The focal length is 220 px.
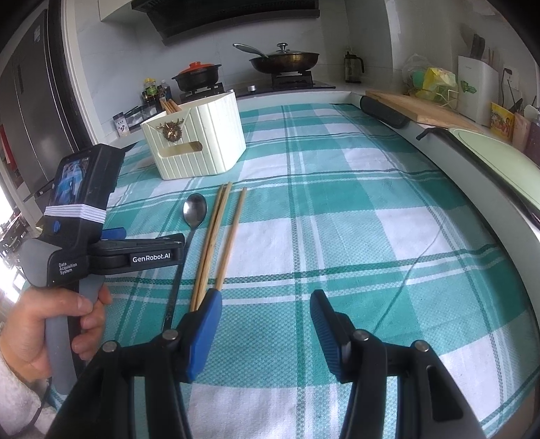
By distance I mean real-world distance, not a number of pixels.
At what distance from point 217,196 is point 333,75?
3.961ft

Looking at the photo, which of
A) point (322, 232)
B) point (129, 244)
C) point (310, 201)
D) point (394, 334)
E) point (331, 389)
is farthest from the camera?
point (310, 201)

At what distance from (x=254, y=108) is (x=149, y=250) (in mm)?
686

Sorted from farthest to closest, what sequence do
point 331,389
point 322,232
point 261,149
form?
point 261,149 → point 322,232 → point 331,389

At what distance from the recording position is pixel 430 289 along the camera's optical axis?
14.5 centimetres

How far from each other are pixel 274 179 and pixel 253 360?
0.245 meters

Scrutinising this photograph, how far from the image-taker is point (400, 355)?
6.1 centimetres

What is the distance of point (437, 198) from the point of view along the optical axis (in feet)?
0.765

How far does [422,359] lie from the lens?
52 mm

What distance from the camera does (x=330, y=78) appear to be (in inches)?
41.37

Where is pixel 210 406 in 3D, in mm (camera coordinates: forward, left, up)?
(102, 41, -128)

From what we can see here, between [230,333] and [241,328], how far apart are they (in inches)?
0.41

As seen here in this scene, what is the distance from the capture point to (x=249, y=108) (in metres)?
0.690

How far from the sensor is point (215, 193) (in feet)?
1.025

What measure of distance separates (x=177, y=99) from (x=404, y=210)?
1.391 m

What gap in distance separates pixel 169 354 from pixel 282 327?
0.104 meters

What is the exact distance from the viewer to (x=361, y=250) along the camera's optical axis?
0.633 ft

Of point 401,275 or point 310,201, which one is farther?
point 310,201

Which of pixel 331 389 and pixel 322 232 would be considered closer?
pixel 331 389

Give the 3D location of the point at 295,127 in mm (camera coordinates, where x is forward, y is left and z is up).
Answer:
(496, -63, 228)

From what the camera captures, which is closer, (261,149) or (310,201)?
(310,201)

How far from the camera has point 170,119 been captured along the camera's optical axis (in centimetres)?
29.4

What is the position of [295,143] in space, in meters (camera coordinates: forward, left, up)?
(0.414, -0.051, 0.154)
